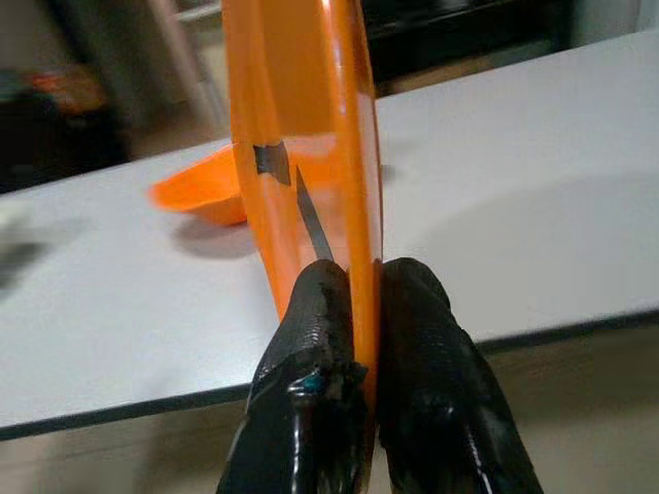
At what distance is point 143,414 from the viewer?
0.295 metres

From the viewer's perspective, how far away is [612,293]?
267 mm

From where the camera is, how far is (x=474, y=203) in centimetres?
40.4

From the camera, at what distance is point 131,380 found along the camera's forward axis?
0.315 m

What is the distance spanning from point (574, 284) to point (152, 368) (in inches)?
12.28

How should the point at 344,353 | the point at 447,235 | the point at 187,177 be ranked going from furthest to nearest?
the point at 187,177 → the point at 447,235 → the point at 344,353

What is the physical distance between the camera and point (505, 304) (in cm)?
28.5

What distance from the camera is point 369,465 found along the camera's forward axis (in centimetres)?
6.4

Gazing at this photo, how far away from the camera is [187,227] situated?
1.720 feet

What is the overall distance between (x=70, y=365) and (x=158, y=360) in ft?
0.290

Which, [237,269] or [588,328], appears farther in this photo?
[237,269]

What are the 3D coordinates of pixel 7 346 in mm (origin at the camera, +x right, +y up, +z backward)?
(-311, -100, -401)

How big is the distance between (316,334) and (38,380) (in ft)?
1.255

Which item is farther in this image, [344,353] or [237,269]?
[237,269]

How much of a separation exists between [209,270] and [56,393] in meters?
0.163

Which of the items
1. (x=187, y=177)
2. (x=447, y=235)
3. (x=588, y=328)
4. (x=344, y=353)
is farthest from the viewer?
(x=187, y=177)

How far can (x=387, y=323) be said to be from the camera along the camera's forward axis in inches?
2.72

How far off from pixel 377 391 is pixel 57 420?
0.330 metres

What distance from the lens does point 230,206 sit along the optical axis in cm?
45.4

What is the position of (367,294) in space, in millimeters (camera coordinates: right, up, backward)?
(6, -8, -66)

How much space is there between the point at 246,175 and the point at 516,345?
19.3cm

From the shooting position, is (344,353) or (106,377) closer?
(344,353)

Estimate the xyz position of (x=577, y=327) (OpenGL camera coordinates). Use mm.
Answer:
(152, -52, -254)
